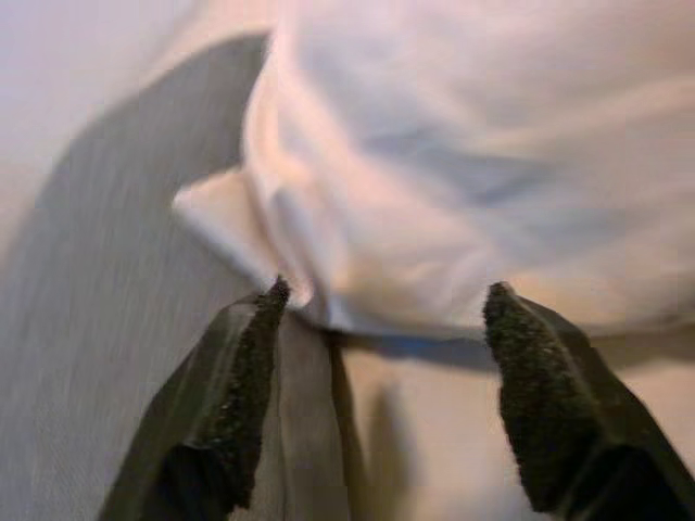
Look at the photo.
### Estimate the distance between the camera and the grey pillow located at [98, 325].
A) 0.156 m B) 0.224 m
A

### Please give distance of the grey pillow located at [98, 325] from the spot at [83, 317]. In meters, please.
0.008 m.

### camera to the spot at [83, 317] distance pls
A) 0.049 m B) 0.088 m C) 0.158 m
C

